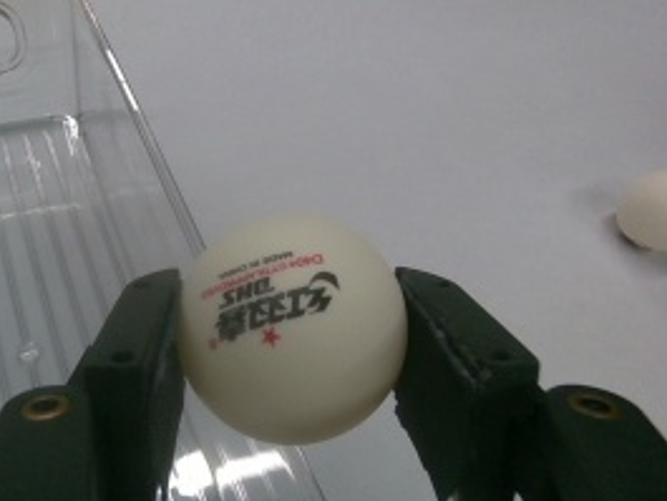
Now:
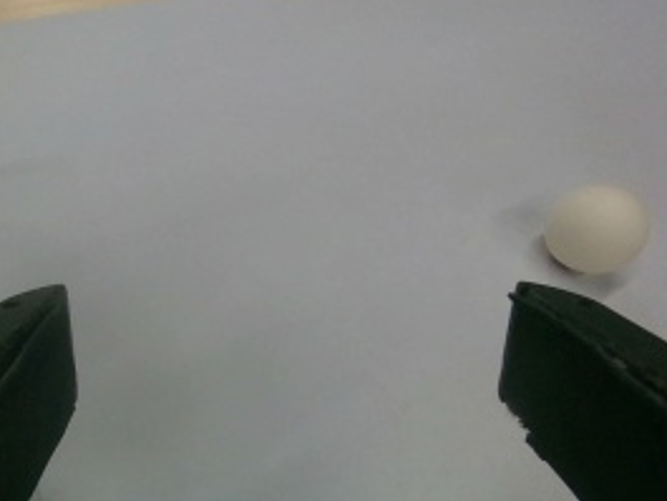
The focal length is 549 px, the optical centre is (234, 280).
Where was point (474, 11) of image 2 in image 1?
[544, 5]
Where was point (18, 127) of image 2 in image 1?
[134, 79]
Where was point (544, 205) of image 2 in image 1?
[613, 187]
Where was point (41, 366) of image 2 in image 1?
on the gripper
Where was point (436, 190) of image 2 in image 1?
[514, 166]
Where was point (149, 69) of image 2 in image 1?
[248, 36]
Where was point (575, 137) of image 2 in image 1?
[639, 129]
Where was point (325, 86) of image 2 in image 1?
[410, 65]
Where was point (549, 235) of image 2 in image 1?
[622, 213]
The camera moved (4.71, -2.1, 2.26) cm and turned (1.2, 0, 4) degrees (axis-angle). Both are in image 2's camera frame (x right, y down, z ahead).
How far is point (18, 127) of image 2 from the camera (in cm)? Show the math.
In image 1: (134, 79)
Lens distortion: small
With the camera's turn undone = (134, 79) rotated by (-1.2, 0, -4) degrees = (121, 99)
Parallax in x = 121 − 18 = 103 px
Pixels from centre = 121 − 234 = -113 px
Depth = (focal length × move right − pixels from centre × move ahead) ÷ parallax = (549 × 4.71 − (-113) × 2.26) ÷ 103 = (2585.79 − (-255.38)) ÷ 103 = 2841.17 ÷ 103 = 27.6 cm
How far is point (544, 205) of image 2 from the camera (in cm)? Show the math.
In image 1: (613, 187)
Lens distortion: small
With the camera's turn undone = (613, 187) rotated by (-1.2, 0, -4) degrees = (605, 173)
Parallax in x = 605 − 544 = 61 px
Pixels from centre = 605 − 234 = 371 px
Depth = (focal length × move right − pixels from centre × move ahead) ÷ parallax = (549 × 4.71 − 371 × 2.26) ÷ 61 = (2585.79 − 838.46) ÷ 61 = 1747.33 ÷ 61 = 28.6 cm
